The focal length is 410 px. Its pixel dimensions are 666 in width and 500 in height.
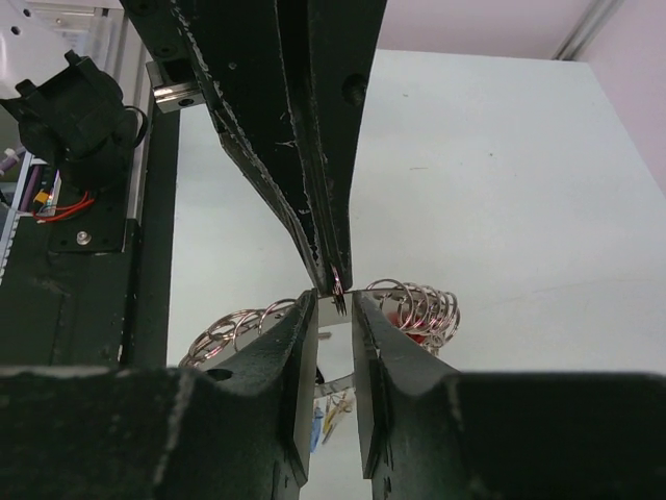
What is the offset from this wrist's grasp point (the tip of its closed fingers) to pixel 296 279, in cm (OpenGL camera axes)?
(-4.5, -1.3, -30.5)

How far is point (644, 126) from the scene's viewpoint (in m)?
0.641

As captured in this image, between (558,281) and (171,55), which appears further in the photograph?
(558,281)

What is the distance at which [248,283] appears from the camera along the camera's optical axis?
0.445m

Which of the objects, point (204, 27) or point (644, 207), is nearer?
point (204, 27)

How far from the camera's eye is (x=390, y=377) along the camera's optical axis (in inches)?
2.85

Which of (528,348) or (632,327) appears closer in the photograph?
(528,348)

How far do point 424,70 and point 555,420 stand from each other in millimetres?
710

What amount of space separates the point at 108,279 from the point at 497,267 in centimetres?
44.6

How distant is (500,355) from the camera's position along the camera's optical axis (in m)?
0.450

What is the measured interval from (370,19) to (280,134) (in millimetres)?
39

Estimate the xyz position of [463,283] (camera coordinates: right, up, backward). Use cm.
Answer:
(15.0, -3.8, -48.7)

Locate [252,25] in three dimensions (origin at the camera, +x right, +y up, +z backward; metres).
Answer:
(-0.021, 0.055, -0.097)

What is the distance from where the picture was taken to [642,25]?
639 millimetres

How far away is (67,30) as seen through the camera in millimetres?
585

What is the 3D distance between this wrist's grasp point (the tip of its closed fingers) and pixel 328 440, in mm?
283

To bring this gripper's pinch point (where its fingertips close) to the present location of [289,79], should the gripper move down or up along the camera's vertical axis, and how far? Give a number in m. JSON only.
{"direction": "up", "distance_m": 0.065}

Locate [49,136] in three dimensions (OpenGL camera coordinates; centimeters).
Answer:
(-25.7, 10.3, -35.9)

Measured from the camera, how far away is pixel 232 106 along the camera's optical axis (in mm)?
110

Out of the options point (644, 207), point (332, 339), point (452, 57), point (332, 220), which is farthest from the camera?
point (452, 57)

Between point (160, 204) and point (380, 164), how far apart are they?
0.284 metres

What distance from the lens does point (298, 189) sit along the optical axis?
0.132 metres

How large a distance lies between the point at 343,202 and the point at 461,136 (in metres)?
0.519

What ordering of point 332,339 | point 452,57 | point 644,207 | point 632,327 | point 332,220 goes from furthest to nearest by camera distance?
point 452,57
point 644,207
point 632,327
point 332,339
point 332,220

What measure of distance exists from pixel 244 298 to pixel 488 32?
0.642 m

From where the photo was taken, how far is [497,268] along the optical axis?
0.505 m

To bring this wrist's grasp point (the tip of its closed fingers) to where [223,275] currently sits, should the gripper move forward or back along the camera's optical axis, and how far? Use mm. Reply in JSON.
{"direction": "forward", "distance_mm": 296}
